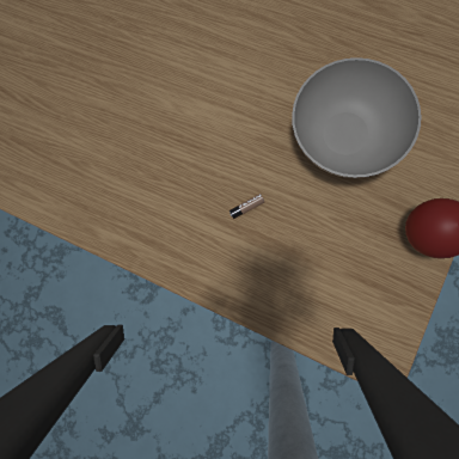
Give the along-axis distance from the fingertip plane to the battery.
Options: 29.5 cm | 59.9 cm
29.5 cm
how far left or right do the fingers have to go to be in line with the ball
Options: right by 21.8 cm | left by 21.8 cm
right by 21.8 cm
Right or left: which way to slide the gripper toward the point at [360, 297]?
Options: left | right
right
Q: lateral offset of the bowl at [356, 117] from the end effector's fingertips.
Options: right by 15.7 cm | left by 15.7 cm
right by 15.7 cm
